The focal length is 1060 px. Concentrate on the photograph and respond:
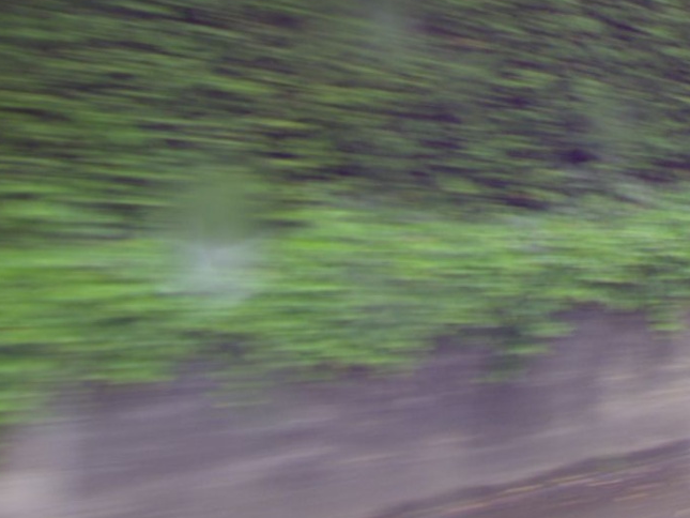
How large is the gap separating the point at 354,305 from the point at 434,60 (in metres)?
1.56

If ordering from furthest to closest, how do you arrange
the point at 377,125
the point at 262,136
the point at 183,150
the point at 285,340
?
the point at 377,125 → the point at 262,136 → the point at 183,150 → the point at 285,340

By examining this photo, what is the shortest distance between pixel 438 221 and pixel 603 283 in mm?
944

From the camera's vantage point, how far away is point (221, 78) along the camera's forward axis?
4925 mm

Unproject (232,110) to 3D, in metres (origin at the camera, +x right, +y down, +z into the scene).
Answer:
(-0.50, -0.66, 4.99)

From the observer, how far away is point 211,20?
487 centimetres

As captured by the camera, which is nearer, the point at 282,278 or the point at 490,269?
the point at 282,278

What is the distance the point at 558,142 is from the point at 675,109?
109 cm

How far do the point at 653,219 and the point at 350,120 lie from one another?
6.21ft

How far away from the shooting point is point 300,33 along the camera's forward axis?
5.20 m

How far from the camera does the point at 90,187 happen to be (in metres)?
4.74

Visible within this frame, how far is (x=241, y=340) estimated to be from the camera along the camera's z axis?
4.53 m

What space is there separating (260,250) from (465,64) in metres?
1.66

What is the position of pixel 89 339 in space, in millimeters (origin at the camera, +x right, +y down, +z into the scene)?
(-911, 277, 4076)

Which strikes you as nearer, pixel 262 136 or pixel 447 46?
pixel 262 136

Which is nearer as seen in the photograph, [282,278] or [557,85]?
[282,278]

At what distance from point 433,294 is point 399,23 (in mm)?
1439

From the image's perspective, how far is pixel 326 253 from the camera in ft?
15.4

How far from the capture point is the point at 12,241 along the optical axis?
14.4 ft

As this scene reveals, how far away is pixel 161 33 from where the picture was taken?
478 centimetres

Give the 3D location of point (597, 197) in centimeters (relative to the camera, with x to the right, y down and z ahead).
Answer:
(154, -36, 632)

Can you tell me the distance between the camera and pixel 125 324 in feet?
13.7

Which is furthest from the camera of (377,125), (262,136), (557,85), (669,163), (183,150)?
(669,163)
